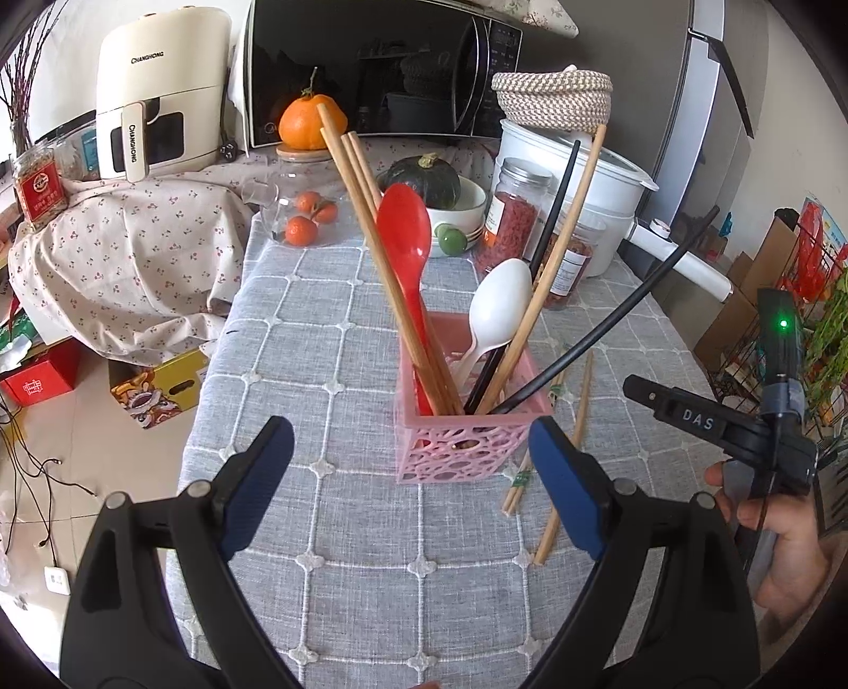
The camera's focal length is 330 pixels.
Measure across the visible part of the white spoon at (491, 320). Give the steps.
Physical span ≈ 8.8 cm
Endpoints: (458, 391), (520, 259)
Apparent span = sqrt((520 - 458)^2 + (391 - 259)^2) = 146 px
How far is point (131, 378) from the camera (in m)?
0.42
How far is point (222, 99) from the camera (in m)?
0.36
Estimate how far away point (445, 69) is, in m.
0.40
